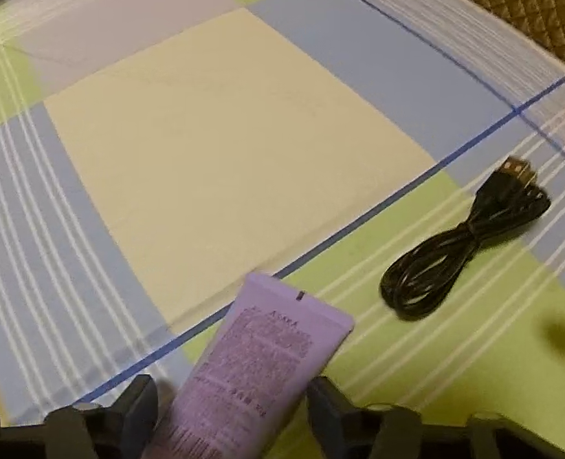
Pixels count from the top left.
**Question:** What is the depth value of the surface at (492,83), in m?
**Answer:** 0.260

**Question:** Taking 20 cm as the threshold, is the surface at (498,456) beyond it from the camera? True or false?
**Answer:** False

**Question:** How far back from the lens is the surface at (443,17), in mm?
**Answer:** 299

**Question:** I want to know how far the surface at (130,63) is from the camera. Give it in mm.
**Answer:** 262

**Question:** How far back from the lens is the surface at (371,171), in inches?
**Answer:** 8.6

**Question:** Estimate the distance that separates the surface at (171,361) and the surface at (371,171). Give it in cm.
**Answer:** 12.1

